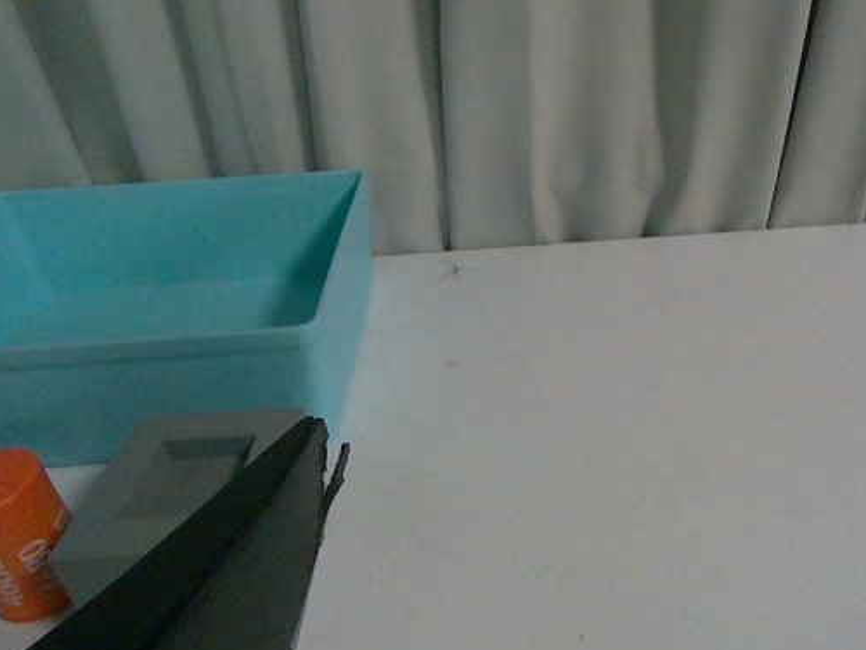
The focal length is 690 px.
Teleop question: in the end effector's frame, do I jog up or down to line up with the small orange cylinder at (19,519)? down
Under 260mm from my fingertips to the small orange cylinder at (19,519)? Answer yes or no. no
